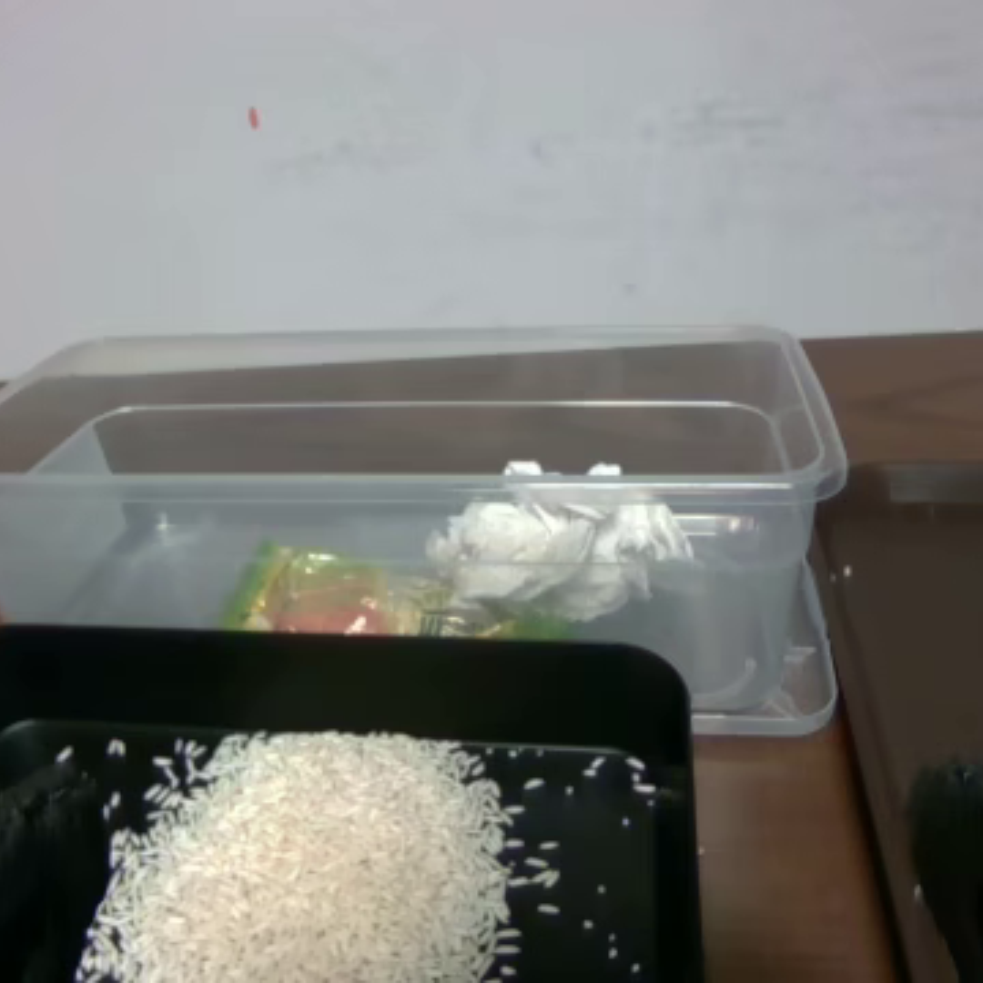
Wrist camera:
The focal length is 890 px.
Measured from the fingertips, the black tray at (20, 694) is 0.31 metres away.
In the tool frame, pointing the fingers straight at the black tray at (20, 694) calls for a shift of 0.19 metres left and 0.15 metres down.
